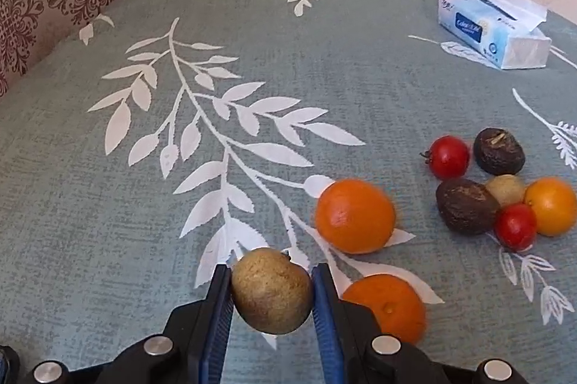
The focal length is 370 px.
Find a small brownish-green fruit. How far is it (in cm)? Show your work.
Pixel: (270, 287)
Edge pixels: (232, 291), (312, 291)
Apparent span = 312 - 232 = 80 px
True span: about 2.4 cm
Distance = focal length * true span / apparent span = 370 * 2.4 / 80 = 11.1 cm
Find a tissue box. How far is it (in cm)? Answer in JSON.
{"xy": [468, 15], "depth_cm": 35.0}
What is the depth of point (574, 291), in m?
0.160
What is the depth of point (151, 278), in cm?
17.6
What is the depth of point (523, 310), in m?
0.158
